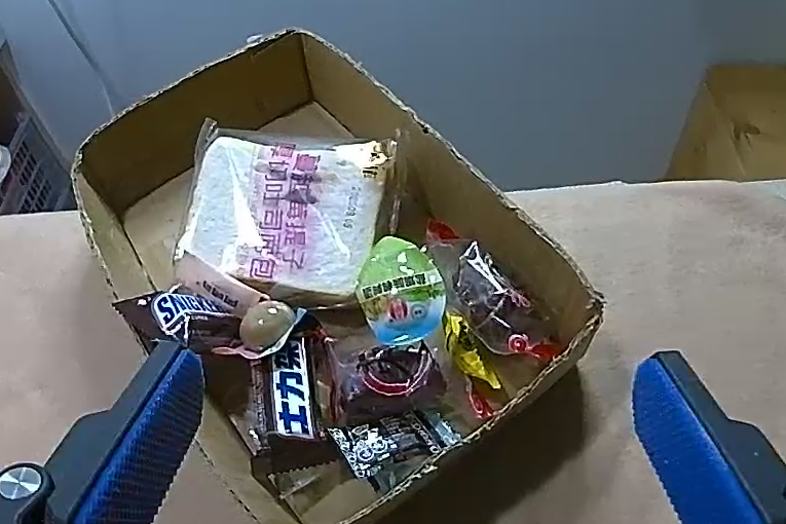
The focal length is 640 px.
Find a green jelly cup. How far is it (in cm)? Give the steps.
Pixel: (398, 292)
Edge pixels: (377, 241), (424, 340)
Apparent size = sqrt((424 - 377)^2 + (340 - 241)^2) = 110 px
True size ≈ 5.1 cm
Distance = focal length * true size / apparent size = 640 * 5.1 / 110 = 29.7 cm
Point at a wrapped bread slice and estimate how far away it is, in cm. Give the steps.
Pixel: (286, 219)
Edge pixels: (265, 293), (297, 138)
Apparent size = sqrt((297 - 265)^2 + (293 - 138)^2) = 158 px
True size ≈ 8.0 cm
Distance = focal length * true size / apparent size = 640 * 8.0 / 158 = 32.4 cm
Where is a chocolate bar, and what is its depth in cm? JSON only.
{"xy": [178, 311], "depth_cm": 27.0}
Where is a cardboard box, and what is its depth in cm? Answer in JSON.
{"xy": [567, 303], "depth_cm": 28.2}
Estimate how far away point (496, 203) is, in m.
0.298
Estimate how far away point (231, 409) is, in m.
0.294
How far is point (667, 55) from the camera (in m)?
0.787
